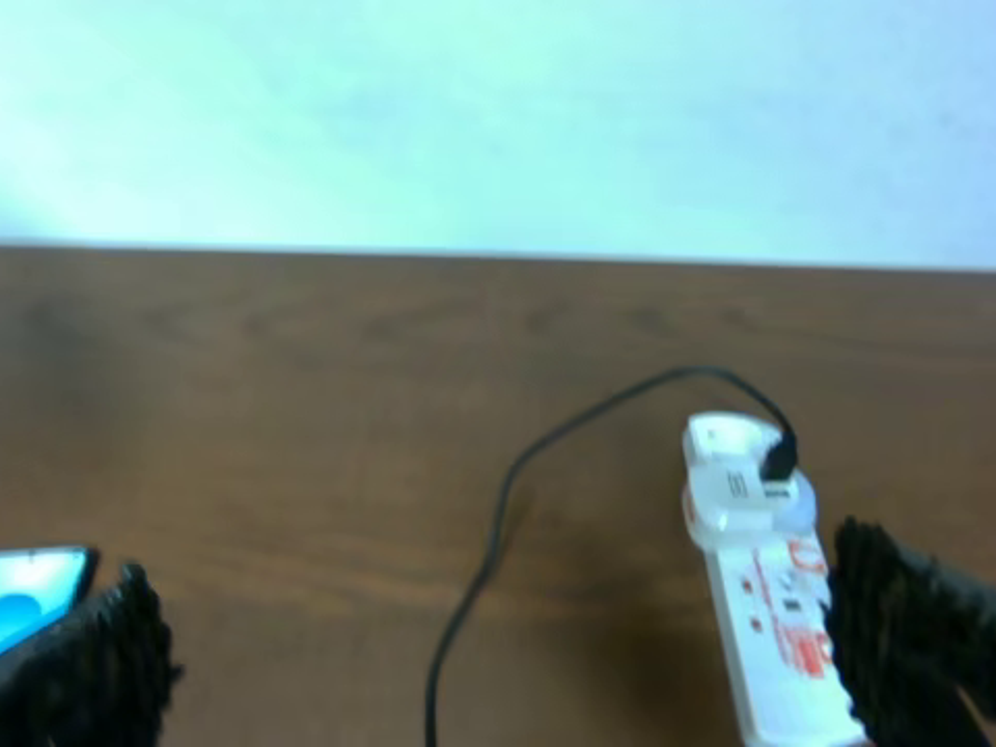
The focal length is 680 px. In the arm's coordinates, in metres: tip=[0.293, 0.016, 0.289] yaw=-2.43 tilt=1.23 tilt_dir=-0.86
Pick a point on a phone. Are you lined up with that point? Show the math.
Phone: at (25, 584)
Where the gripper would land if lowered straight down: below the picture
Offset right in the picture ~ -0.272 m
Offset up in the picture ~ 0.154 m
Picture right, in the arm's axes = (cos(yaw), sin(yaw)) = (cos(-2.43), sin(-2.43)) = (-0.757, -0.653)
Picture up, in the arm's axes = (-sin(yaw), cos(yaw)) = (0.653, -0.757)
Move = offset right * picture right + offset up * picture up = -0.272 * (-0.757, -0.653) + 0.154 * (0.653, -0.757) = (0.306, 0.061) m
Goal = tip + move = (0.293, 0.016) + (0.306, 0.061) = (0.599, 0.077) m
Length of the move = sqrt(0.306**2 + 0.061**2) = 0.312 m
Lined up (within 0.02 m)? 0.312 >= 0.02, so no
